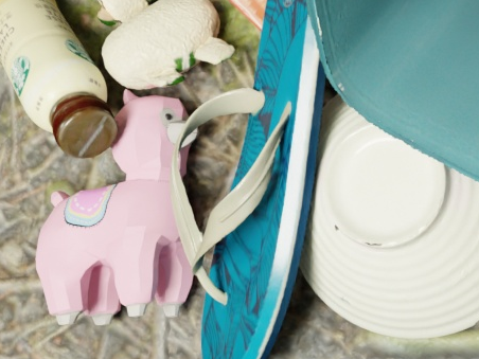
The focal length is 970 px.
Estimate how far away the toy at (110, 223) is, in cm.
67.7
